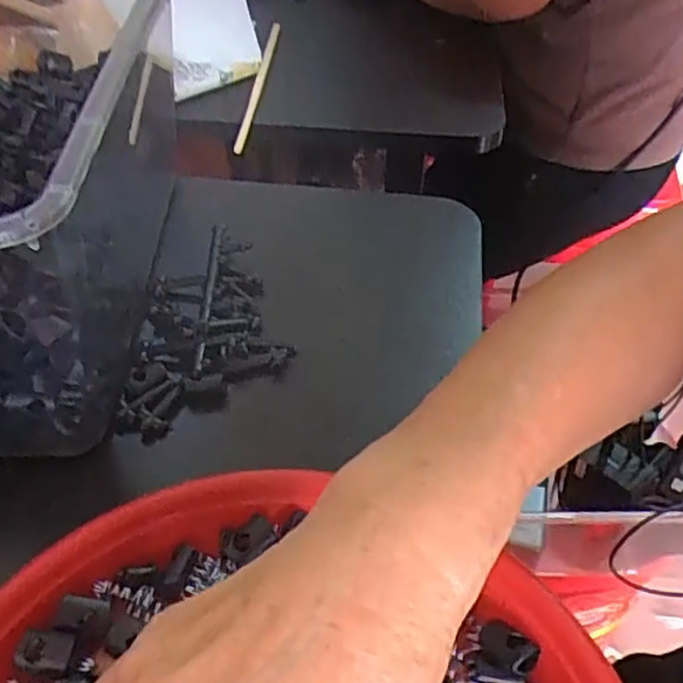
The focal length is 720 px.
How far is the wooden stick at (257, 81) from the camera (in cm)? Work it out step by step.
Edges: (278, 22), (236, 155)
Actual size ≈ 11.3 cm
Apparent size = √((278 − 236)² + (155 − 22)²) = 139 px
Distance = focal length × actual size / apparent size = 720 × 11.3 / 139 = 58.5 cm
